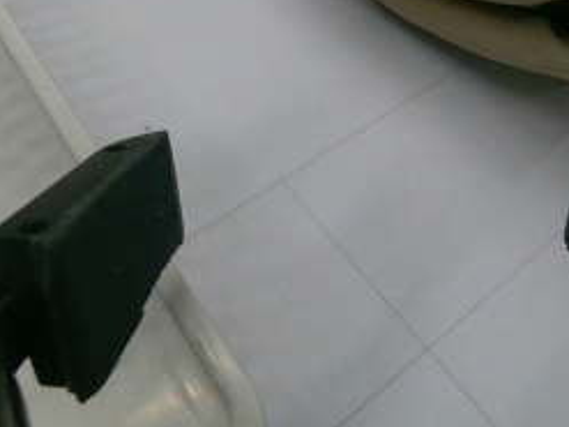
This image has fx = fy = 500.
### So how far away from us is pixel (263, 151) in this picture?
22 centimetres

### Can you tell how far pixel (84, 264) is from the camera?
7 centimetres

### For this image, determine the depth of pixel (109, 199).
8 centimetres

